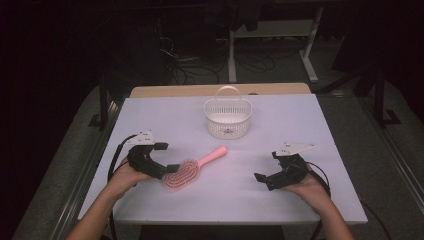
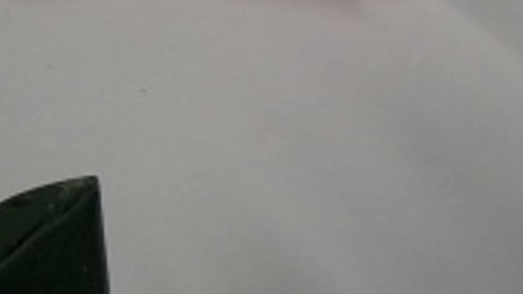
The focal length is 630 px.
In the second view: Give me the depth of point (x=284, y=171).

183 millimetres

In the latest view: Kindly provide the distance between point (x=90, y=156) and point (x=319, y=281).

84 millimetres

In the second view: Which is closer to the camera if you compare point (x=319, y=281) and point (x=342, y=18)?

Point (x=319, y=281)

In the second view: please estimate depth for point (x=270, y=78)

205 millimetres

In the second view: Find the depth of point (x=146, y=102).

211 millimetres

